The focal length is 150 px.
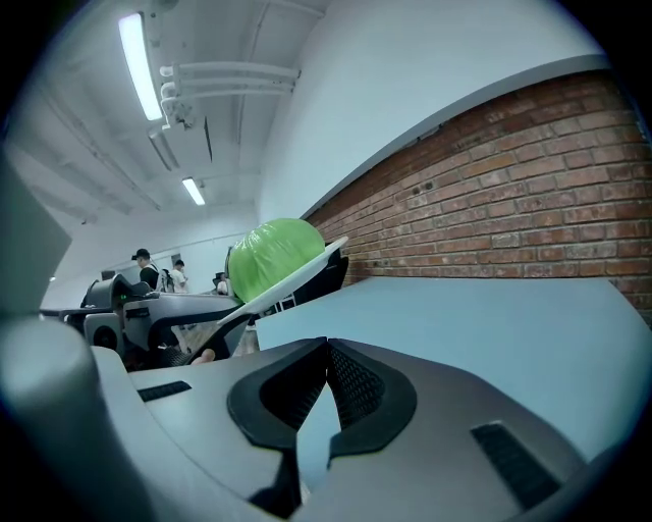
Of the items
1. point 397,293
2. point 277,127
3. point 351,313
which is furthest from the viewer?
point 277,127

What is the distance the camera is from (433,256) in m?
0.637

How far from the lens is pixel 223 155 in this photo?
2.039m

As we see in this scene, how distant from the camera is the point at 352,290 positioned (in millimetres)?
833

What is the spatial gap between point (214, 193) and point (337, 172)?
12.001 ft

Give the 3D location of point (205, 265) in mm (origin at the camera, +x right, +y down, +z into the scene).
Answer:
(-3331, 107, 3525)

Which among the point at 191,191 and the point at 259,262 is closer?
the point at 259,262

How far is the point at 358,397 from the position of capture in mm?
69

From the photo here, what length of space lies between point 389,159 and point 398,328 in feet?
2.646

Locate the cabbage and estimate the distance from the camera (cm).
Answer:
(272, 256), 12.1 cm

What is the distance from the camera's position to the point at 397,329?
0.376m

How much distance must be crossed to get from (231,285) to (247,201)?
4.787m

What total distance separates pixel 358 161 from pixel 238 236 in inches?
163.69

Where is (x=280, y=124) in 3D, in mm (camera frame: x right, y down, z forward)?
(-583, -1687, 1479)

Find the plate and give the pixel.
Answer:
[302, 272]

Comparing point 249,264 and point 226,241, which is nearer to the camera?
point 249,264

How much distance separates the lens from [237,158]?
224.5 centimetres

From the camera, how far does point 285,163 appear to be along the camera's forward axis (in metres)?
1.582

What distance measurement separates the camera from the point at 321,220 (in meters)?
1.468
